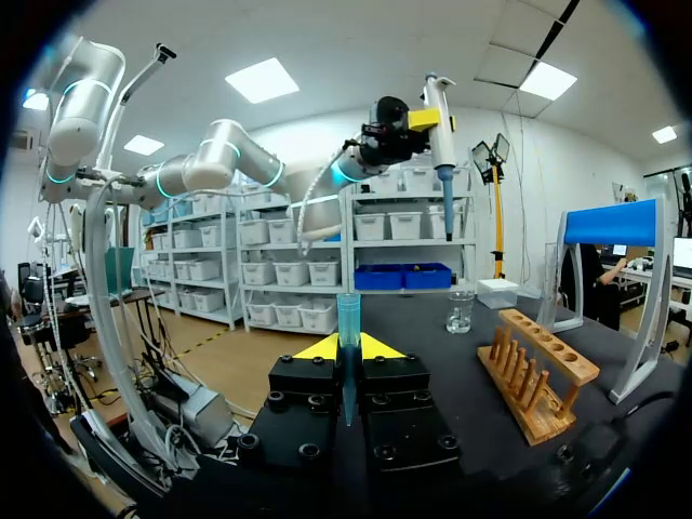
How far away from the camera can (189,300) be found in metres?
2.466

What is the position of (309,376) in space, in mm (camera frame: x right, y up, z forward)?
(-16, -48, 78)

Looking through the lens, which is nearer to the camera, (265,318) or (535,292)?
(535,292)

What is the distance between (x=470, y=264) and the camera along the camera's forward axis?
7.130 ft

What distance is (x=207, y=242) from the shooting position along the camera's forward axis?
7.559ft

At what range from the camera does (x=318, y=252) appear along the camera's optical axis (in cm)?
250.1

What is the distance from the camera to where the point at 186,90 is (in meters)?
1.496

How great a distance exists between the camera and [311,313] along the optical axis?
2.062 m

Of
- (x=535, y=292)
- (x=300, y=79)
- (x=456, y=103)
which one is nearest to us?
(x=535, y=292)

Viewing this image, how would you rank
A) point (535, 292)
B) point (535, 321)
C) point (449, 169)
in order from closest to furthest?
point (449, 169), point (535, 321), point (535, 292)

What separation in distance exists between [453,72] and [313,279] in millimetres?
2569

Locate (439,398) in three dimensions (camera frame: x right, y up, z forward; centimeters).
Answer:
(12.1, -19.8, 24.6)

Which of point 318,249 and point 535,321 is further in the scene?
point 318,249

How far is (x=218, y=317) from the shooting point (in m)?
2.362

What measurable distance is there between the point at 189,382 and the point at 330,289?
146.1cm

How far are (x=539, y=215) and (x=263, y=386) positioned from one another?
330.6 centimetres

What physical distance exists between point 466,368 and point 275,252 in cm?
261.4

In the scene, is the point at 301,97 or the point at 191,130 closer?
the point at 301,97

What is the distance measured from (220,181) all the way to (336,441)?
0.574 m

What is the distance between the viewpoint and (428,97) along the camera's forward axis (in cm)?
23.1

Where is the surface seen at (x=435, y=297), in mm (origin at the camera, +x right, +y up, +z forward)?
(305, -164, 771)

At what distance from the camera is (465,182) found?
1.810m

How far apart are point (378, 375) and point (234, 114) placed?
323.1cm
